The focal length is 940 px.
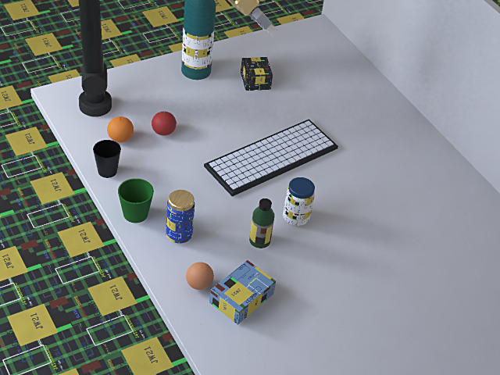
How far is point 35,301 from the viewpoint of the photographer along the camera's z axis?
3.280m

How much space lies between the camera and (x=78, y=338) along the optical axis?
10.452ft

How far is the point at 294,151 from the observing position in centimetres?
254.2

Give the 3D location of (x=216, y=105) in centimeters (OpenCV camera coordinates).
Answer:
(-9.7, -23.2, 266.9)

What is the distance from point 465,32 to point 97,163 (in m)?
1.016

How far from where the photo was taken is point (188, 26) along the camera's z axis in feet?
8.600

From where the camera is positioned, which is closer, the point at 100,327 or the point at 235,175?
the point at 235,175

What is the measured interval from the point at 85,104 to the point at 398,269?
0.961 meters

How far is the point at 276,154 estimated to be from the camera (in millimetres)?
2524

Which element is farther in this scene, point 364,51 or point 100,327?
point 100,327

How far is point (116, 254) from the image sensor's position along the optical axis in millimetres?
3463

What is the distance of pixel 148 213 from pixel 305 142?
507 millimetres

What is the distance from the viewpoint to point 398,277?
2.279 metres

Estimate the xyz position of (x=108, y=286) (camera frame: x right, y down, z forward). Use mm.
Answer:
(-505, 354, 3355)

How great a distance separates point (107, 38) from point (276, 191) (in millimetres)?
2182

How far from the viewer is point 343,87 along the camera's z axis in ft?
9.121

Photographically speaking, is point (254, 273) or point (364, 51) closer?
point (254, 273)

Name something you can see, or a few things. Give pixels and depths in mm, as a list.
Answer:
- box (242, 291): 2141 mm
- cup (135, 199): 2353 mm
